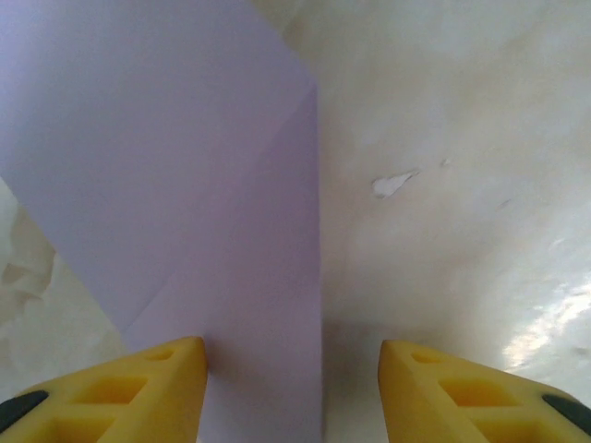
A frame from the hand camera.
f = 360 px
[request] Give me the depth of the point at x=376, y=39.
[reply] roughly 3.7 inches
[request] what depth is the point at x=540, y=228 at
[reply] roughly 3.4 inches
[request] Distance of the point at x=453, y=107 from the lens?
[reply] roughly 3.5 inches
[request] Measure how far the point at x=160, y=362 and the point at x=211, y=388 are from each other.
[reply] roughly 1.8 inches
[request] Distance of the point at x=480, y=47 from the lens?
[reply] roughly 3.4 inches
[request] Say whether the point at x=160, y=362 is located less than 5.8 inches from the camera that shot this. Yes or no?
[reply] yes
